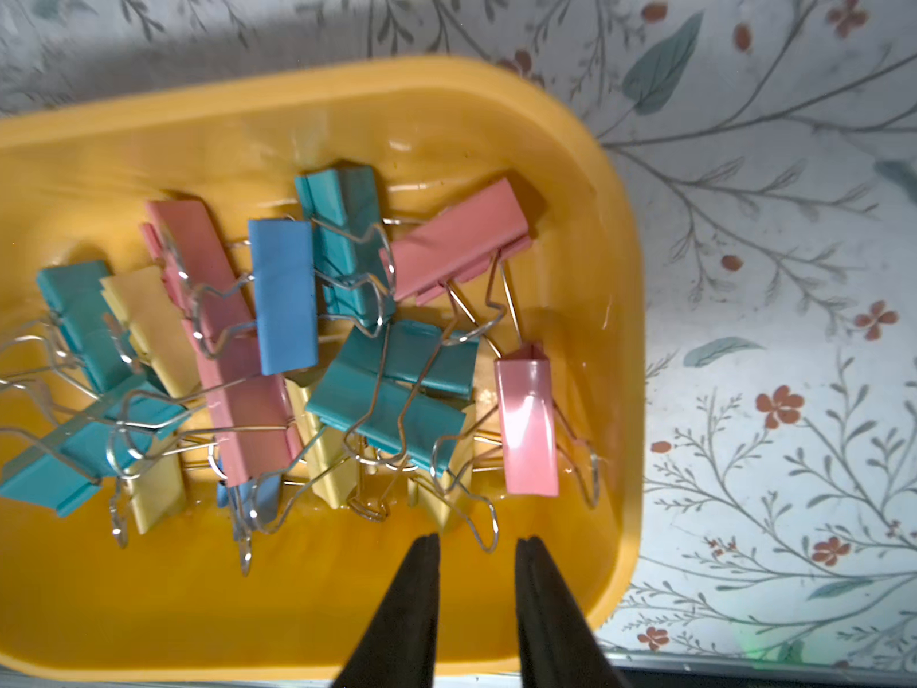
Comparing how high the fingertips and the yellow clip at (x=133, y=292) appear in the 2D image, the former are lower.
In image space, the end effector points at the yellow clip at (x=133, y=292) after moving up.
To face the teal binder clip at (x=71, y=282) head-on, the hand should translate 6.3 inches to the left and 1.5 inches up.
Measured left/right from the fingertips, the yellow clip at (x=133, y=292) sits 5.3 inches to the left.
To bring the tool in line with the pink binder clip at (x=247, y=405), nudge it left.
